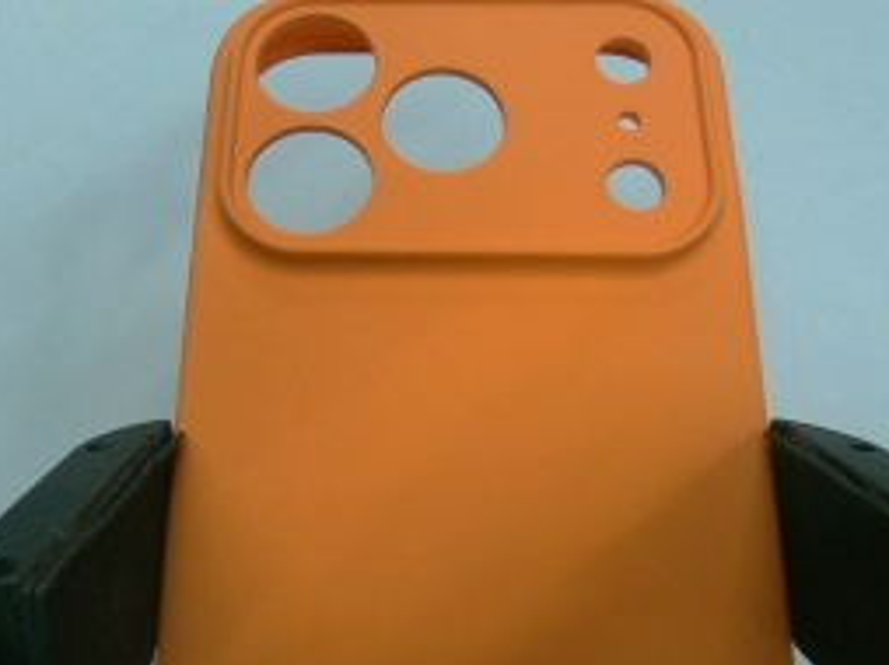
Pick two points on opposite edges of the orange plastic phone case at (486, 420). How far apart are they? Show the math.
Real span ≈ 6.7 cm
Opposite edges: (180, 420), (764, 420)
Span in the image = 764 - 180 = 584 px
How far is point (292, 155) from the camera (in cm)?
18.0
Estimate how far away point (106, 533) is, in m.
0.071
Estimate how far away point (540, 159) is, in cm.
9.3
